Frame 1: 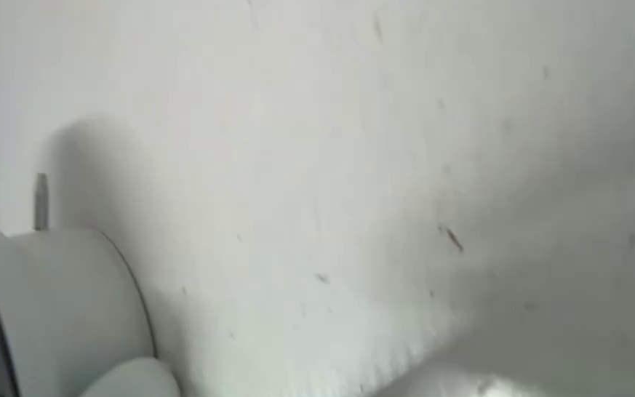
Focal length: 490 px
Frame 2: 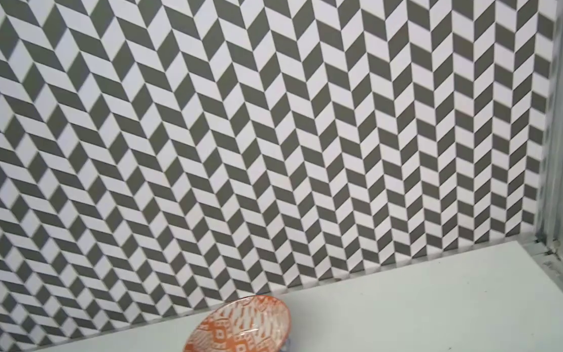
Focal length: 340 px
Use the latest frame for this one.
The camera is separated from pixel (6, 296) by 53 cm.
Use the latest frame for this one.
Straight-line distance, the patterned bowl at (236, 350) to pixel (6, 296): 35 cm.
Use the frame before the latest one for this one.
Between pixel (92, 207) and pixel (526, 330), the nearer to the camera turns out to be pixel (526, 330).
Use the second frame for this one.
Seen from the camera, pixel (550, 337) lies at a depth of 29 cm.
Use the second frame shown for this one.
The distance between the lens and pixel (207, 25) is 40 cm.
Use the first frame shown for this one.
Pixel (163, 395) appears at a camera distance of 18 cm.
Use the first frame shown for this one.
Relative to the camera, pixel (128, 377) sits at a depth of 17 cm.
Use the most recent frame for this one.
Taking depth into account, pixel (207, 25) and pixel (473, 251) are 42 cm apart.
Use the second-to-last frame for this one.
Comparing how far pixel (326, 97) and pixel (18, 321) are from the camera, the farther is pixel (18, 321).
